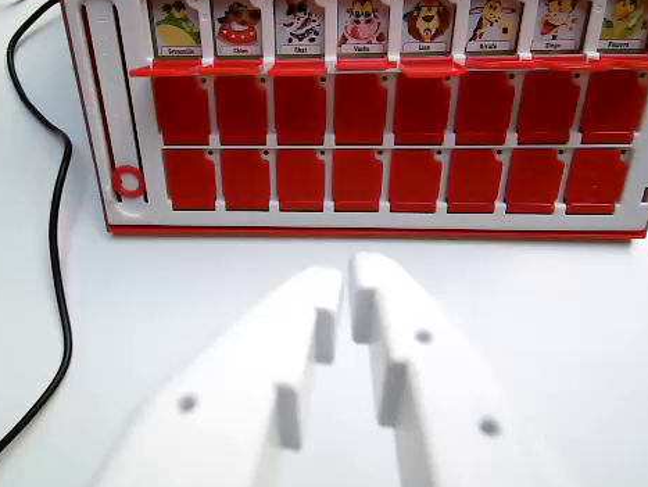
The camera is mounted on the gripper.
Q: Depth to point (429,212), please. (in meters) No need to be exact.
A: Depth: 0.28 meters.
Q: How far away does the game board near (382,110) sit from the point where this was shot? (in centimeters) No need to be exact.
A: About 25 centimeters.
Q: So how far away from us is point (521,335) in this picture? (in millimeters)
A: Approximately 260 millimeters.
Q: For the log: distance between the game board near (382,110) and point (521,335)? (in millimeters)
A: Best guess: 137 millimeters.
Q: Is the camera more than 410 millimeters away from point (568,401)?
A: no
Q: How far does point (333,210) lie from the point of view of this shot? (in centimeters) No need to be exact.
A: Looks like 27 centimeters.
